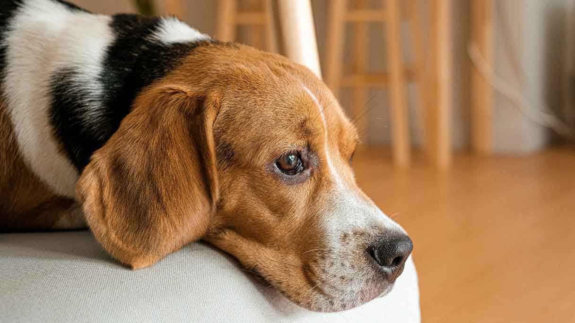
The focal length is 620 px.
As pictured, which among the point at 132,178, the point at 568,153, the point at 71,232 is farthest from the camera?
the point at 568,153

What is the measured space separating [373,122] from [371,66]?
45cm

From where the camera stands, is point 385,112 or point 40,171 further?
point 385,112

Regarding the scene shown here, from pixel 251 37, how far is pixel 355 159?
1794mm

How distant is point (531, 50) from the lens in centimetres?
439

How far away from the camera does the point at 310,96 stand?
121 cm

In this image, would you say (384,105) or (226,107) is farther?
(384,105)

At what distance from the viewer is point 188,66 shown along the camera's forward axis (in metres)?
1.24

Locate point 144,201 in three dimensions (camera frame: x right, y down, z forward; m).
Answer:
(-0.24, 0.07, 1.05)

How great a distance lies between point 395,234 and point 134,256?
461 mm

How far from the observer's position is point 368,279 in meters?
1.11

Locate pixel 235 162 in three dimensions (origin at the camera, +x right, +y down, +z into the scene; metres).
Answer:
(-0.10, 0.00, 1.15)

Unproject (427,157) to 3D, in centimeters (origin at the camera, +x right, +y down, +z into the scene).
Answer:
(96, -2, 427)

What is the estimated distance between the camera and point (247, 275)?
1099 mm

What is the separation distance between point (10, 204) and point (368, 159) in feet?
10.9

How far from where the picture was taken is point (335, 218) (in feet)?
3.77

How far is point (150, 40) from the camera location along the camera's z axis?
1.32 meters

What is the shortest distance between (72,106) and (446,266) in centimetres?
151

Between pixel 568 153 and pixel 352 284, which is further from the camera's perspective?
pixel 568 153

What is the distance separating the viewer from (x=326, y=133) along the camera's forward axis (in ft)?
4.02

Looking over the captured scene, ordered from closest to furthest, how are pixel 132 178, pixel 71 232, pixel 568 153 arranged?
pixel 132 178
pixel 71 232
pixel 568 153

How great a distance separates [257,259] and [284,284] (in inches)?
2.6

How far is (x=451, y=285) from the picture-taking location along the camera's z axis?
2059 millimetres
